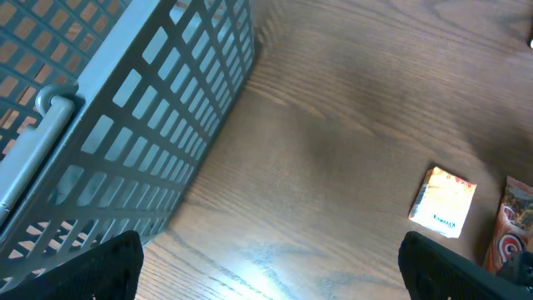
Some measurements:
Is the snack packet near 439,211 located at the right of the gripper, in this picture? True or false?
true

How far to go forward till I'm level with the snack packet near 439,211? A rough figure will do.
around 192 mm

